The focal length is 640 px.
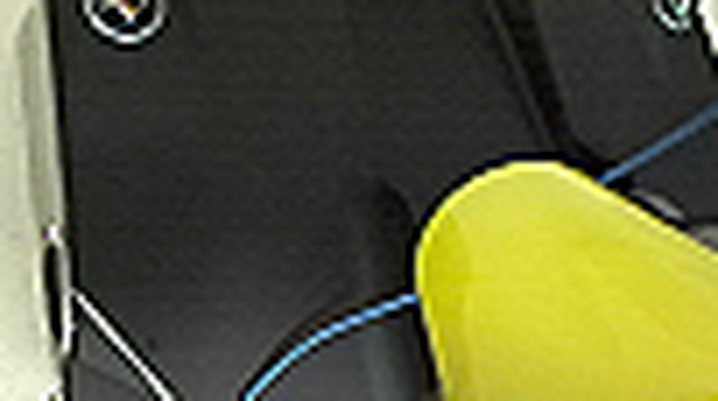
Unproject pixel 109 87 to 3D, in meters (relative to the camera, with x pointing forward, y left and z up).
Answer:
(0.430, 0.171, 0.077)

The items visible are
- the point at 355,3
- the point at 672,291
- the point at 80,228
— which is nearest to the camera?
the point at 672,291

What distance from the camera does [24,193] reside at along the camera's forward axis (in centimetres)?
67.0

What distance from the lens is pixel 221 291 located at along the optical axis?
41.9 cm

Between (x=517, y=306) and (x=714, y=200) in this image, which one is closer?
(x=517, y=306)

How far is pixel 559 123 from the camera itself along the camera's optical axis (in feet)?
1.90

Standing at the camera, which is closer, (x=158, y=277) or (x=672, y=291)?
(x=672, y=291)

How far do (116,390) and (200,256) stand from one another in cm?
11.6

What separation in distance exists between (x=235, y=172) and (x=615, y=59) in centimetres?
39.3

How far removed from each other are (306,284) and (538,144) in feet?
0.90

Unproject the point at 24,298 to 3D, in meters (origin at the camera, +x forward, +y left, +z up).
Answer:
(0.661, 0.343, -0.101)

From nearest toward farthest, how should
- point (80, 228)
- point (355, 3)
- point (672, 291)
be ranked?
point (672, 291) → point (80, 228) → point (355, 3)

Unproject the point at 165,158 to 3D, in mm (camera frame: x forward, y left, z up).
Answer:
(431, 131, 29)

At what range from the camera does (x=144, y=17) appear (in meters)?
0.44

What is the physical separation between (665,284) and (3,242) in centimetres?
66.5

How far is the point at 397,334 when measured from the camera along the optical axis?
0.44 m

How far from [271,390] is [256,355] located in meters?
0.02

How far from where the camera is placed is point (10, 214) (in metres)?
0.67

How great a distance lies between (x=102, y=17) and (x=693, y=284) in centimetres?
40.5

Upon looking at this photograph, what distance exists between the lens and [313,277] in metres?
0.44

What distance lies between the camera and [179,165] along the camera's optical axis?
0.43 meters

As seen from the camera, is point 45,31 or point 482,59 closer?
point 45,31

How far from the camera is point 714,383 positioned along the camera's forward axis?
5.41 inches
